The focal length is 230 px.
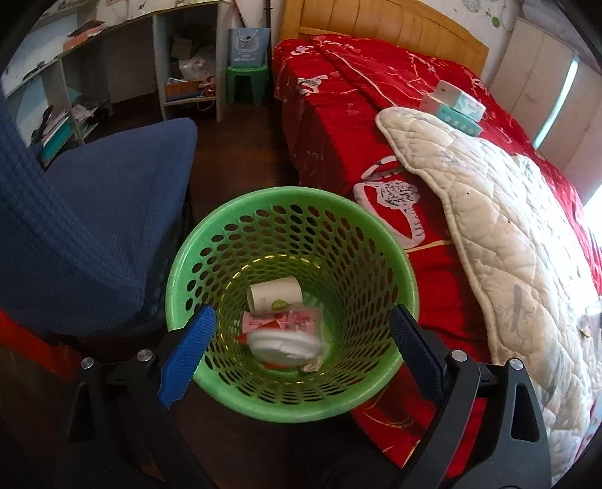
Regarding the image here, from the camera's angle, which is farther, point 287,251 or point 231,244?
point 287,251

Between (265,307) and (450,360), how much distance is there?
333mm

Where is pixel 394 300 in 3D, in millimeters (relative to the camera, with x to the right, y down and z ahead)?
(107, 67, 252)

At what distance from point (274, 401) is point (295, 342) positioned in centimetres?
15.0

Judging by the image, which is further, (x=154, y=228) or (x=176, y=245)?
(x=176, y=245)

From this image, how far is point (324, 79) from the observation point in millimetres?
614

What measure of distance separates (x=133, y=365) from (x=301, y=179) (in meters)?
0.645

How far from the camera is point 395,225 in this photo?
29.0cm

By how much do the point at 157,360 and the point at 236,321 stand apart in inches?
13.76

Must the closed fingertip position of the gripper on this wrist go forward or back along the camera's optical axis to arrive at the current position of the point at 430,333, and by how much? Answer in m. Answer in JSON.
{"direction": "back", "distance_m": 0.049}

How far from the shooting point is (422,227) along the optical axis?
272 millimetres

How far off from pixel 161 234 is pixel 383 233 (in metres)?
0.278

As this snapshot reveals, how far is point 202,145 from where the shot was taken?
1.040 metres

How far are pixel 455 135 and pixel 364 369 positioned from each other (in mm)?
422

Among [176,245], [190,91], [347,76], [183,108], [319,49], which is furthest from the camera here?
[183,108]

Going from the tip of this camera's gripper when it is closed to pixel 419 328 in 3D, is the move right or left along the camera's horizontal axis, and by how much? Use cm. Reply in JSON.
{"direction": "right", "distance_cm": 5.0}

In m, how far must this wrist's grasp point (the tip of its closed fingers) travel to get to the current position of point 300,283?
0.329

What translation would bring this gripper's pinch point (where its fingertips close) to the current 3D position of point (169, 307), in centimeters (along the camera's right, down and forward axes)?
(-13.3, 3.0, 6.7)

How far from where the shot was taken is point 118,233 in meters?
0.231

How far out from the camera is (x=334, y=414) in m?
0.161

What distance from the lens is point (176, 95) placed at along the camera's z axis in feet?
3.258

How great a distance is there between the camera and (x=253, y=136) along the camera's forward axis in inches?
44.39

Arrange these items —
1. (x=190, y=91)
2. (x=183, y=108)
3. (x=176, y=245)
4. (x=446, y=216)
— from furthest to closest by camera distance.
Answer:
(x=183, y=108)
(x=190, y=91)
(x=176, y=245)
(x=446, y=216)

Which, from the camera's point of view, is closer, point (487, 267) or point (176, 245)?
point (487, 267)

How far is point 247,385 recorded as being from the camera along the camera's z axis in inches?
8.79

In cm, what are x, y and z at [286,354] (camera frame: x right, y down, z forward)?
(-2.5, 17.1, 32.5)

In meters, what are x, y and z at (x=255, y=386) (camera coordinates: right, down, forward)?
(-0.056, 0.170, 0.232)
